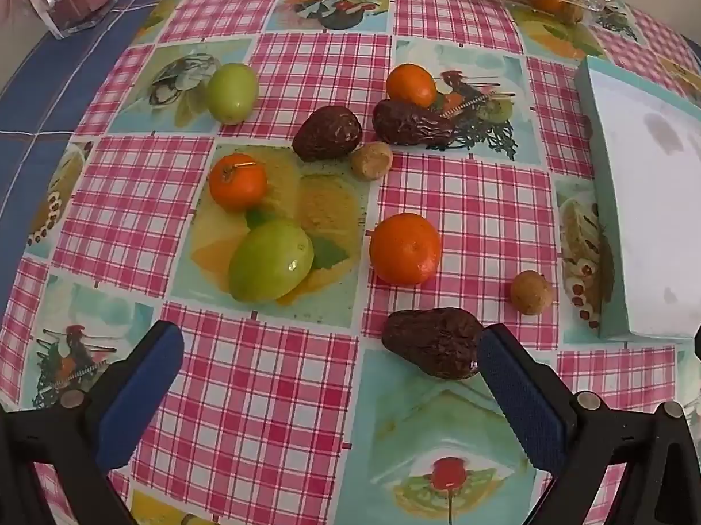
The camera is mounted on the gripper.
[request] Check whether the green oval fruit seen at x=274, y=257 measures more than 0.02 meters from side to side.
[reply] yes
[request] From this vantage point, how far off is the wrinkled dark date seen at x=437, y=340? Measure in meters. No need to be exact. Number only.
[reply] 0.16
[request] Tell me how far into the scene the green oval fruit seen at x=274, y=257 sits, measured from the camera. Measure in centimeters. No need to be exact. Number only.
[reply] 17
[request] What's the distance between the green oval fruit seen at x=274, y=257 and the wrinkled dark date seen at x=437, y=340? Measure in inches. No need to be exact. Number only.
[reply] 4
